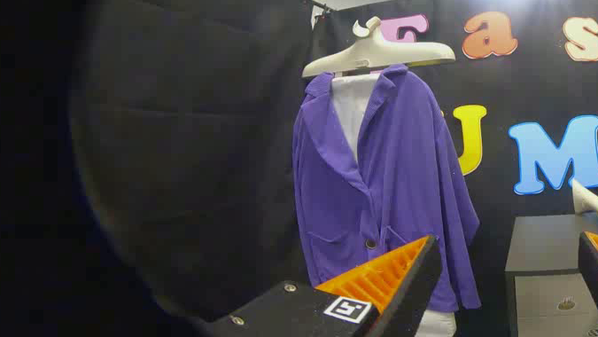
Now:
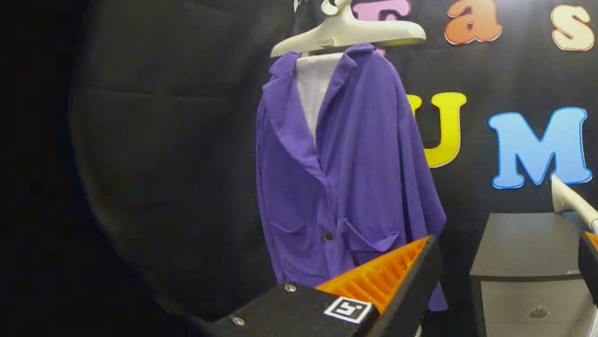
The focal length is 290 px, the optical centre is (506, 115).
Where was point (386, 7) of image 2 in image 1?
[405, 24]
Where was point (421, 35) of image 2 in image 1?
[450, 55]
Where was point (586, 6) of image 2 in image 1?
[596, 17]
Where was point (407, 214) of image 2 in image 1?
[445, 220]
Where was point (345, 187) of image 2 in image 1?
[388, 198]
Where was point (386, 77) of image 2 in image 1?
[422, 96]
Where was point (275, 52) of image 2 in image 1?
[308, 72]
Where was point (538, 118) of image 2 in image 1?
[555, 126]
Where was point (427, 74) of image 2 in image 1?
[447, 88]
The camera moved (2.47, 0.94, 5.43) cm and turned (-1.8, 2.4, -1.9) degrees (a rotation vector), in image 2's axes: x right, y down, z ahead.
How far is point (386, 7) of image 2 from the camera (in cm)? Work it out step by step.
Match in image 1: (405, 24)
Lens distortion: too large to triangulate
Depth ≈ 102.9 cm
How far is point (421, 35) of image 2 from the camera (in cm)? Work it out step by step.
Match in image 1: (450, 55)
Lens distortion: too large to triangulate
Depth ≈ 48.5 cm
